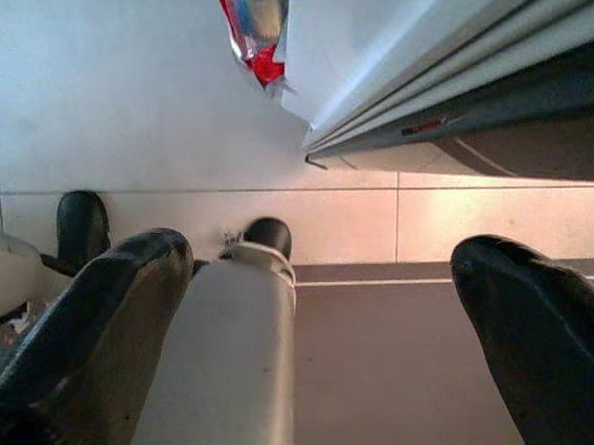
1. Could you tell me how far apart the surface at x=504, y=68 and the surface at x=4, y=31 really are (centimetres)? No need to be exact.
67
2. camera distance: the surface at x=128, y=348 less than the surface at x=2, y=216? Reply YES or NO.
YES
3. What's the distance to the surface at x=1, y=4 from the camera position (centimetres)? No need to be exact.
54
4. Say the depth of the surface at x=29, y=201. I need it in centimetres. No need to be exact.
59
